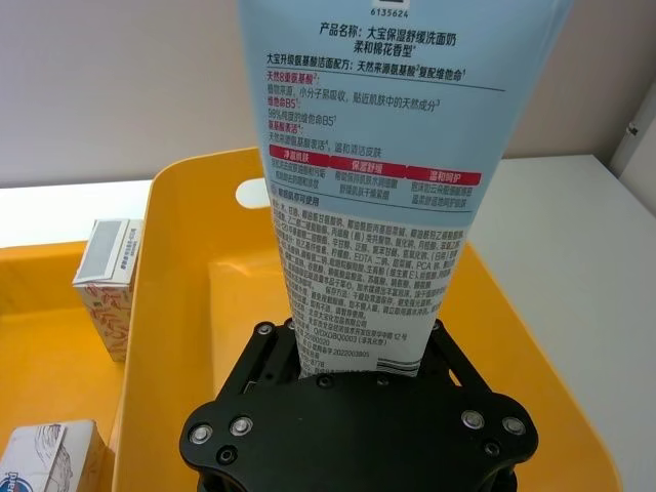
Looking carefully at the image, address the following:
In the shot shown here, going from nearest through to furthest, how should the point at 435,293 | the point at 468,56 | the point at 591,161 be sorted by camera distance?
the point at 468,56
the point at 435,293
the point at 591,161

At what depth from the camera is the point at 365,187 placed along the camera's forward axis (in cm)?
8.4

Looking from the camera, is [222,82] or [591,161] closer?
[222,82]

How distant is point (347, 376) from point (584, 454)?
0.116 m

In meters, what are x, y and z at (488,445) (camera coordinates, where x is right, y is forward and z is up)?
(0.040, 0.101, -0.051)

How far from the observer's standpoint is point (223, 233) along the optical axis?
14.02 inches

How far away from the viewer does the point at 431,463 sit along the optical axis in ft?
0.312

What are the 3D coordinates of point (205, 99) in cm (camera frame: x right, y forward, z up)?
(-13.0, 41.7, 15.1)

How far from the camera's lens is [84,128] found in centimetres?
43.4

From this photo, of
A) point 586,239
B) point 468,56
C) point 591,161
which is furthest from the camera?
point 591,161

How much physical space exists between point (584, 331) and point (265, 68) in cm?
33.9

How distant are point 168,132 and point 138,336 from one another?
0.309m

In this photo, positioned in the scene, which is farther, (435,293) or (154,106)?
(154,106)

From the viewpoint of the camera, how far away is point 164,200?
0.289 meters

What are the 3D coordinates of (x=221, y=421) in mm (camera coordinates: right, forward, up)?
(-29, 108, -48)

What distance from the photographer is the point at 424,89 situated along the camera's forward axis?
0.232 ft

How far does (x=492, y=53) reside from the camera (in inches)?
2.64

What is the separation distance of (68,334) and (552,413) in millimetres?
340

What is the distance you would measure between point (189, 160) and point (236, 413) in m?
0.218

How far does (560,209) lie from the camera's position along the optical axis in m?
0.418

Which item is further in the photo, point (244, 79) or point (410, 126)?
point (244, 79)

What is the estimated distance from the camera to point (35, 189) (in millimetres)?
460

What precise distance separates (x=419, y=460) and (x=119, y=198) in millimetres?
455
